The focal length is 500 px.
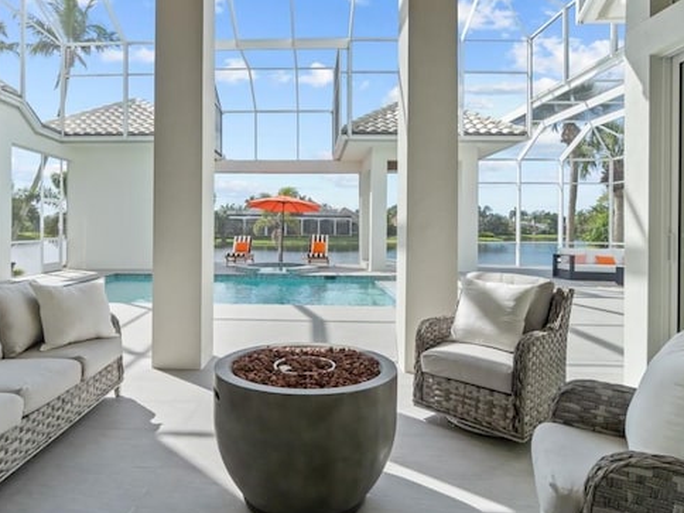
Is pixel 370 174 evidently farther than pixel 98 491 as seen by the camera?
Yes

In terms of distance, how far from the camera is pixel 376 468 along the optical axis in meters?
2.27

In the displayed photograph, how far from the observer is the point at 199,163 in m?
4.52

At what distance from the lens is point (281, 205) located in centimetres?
1289

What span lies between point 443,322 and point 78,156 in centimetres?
1163

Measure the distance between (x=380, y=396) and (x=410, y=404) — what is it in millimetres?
1764

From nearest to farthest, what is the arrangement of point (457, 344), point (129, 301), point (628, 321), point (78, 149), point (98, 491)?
point (98, 491) < point (457, 344) < point (628, 321) < point (129, 301) < point (78, 149)

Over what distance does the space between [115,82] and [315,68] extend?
5.97 metres

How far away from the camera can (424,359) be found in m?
3.53

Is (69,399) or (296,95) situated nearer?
(69,399)

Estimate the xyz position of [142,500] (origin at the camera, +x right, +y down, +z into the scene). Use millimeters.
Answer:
(-970, 1183, 2403)

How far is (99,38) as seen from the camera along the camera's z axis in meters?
12.1

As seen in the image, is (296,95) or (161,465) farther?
(296,95)

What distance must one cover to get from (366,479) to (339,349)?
2.53 ft

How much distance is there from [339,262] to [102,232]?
7.11 m

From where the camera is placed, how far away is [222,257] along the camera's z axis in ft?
57.2

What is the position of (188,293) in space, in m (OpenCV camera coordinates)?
(-1.43, 0.34, 4.60)

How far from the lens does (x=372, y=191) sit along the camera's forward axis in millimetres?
12212

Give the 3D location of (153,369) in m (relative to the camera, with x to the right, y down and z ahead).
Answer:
(-1.74, 1.04, 4.56)

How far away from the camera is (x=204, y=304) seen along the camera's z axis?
4684 millimetres

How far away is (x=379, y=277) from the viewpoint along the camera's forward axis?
36.8ft

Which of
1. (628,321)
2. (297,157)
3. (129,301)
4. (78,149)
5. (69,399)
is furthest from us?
(297,157)

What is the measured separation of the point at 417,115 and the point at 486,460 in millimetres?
2906
